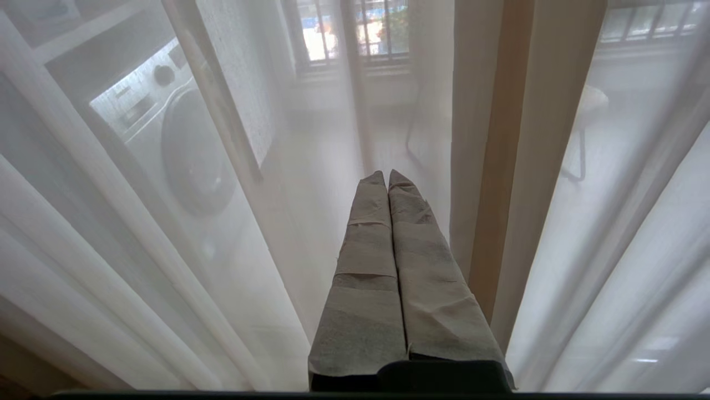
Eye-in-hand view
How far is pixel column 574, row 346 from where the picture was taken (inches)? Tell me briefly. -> From the lens, pixel column 574, row 346 is about 26 inches away.
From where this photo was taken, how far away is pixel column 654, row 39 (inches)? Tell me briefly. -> Seen from the camera, pixel column 654, row 39 lies at a depth of 12 inches.
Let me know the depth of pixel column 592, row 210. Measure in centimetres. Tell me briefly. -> Pixel column 592, row 210 is at a depth of 42 centimetres.
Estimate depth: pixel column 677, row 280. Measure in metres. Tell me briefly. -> From the viewpoint of this photo, pixel column 677, row 280 is 0.53 metres away.
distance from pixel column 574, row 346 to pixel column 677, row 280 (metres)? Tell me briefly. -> Pixel column 574, row 346 and pixel column 677, row 280 sit about 0.21 metres from each other.
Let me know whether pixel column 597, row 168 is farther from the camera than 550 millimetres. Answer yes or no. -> no
